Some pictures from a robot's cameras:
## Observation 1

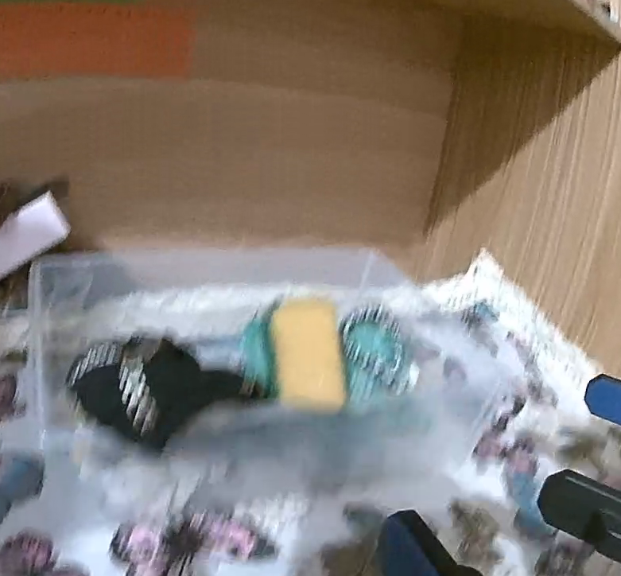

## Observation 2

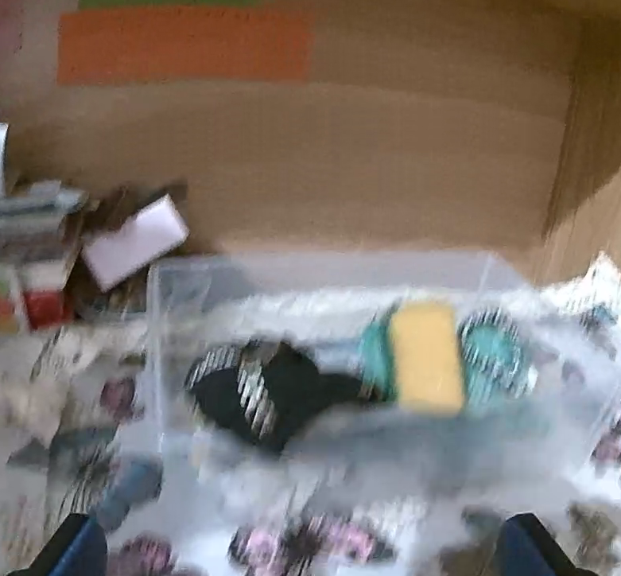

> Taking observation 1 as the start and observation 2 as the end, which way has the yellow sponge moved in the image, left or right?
right
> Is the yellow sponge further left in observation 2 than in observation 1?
no
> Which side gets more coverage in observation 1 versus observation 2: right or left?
right
